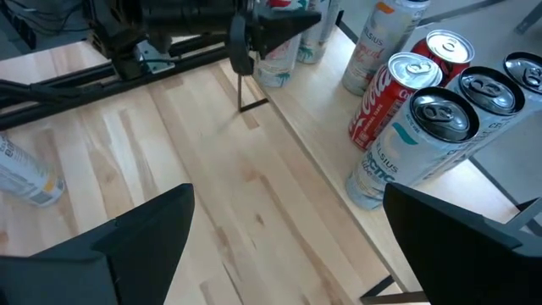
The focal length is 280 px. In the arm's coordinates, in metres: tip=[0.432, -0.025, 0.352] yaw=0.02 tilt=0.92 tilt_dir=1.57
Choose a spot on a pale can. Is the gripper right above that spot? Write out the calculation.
Pale can: at (432, 128)
Where the gripper would land: (268, 289)
Error right in the picture ≈ 0.114 m
Error up in the picture ≈ 0.082 m
Picture right, in the arm's axes = (cos(yaw), sin(yaw)) = (cos(0.02), sin(0.02)) = (1.000, 0.020)
Picture up, in the arm's axes = (-sin(yaw), cos(yaw)) = (-0.020, 1.000)
Move = error right · picture right + error up · picture up = 0.114 · (1.000, 0.020) + 0.082 · (-0.020, 1.000) = (0.112, 0.084) m
Goal = tip + move = (0.432, -0.025) + (0.112, 0.084) = (0.544, 0.059) m
Length of the move = √(0.112² + 0.084²) = 0.140 m
Lined up (within 0.02 m)? 0.140 ≥ 0.02, so no
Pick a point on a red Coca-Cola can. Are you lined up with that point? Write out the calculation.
Red Coca-Cola can: at (411, 72)
Where the gripper would land: (268, 289)
Error right in the picture ≈ 0.134 m
Error up in the picture ≈ 0.171 m
Picture right, in the arm's axes = (cos(yaw), sin(yaw)) = (cos(0.02), sin(0.02)) = (1.000, 0.020)
Picture up, in the arm's axes = (-sin(yaw), cos(yaw)) = (-0.020, 1.000)
Move = error right · picture right + error up · picture up = 0.134 · (1.000, 0.020) + 0.171 · (-0.020, 1.000) = (0.131, 0.174) m
Goal = tip + move = (0.432, -0.025) + (0.131, 0.174) = (0.563, 0.149) m
Length of the move = √(0.131² + 0.174²) = 0.218 m
Lined up (within 0.02 m)? 0.218 ≥ 0.02, so no
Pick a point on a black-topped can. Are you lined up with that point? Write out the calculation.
Black-topped can: at (494, 93)
Where the gripper would land: (268, 289)
Error right in the picture ≈ 0.177 m
Error up in the picture ≈ 0.118 m
Picture right, in the arm's axes = (cos(yaw), sin(yaw)) = (cos(0.02), sin(0.02)) = (1.000, 0.020)
Picture up, in the arm's axes = (-sin(yaw), cos(yaw)) = (-0.020, 1.000)
Move = error right · picture right + error up · picture up = 0.177 · (1.000, 0.020) + 0.118 · (-0.020, 1.000) = (0.175, 0.122) m
Goal = tip + move = (0.432, -0.025) + (0.175, 0.122) = (0.607, 0.097) m
Length of the move = √(0.175² + 0.122²) = 0.213 m
Lined up (within 0.02 m)? 0.213 ≥ 0.02, so no
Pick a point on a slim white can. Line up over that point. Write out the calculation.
Slim white can: at (30, 180)
Where the gripper would land: (268, 289)
Error right in the picture ≈ -0.339 m
Error up in the picture ≈ 0.123 m
Picture right, in the arm's axes = (cos(yaw), sin(yaw)) = (cos(0.02), sin(0.02)) = (1.000, 0.020)
Picture up, in the arm's axes = (-sin(yaw), cos(yaw)) = (-0.020, 1.000)
Move = error right · picture right + error up · picture up = -0.339 · (1.000, 0.020) + 0.123 · (-0.020, 1.000) = (-0.341, 0.116) m
Goal = tip + move = (0.432, -0.025) + (-0.341, 0.116) = (0.091, 0.091) m
Length of the move = √((-0.341)² + 0.116²) = 0.360 m
Lined up before moving (within 0.02 m)? 0.360 ≥ 0.02, so no
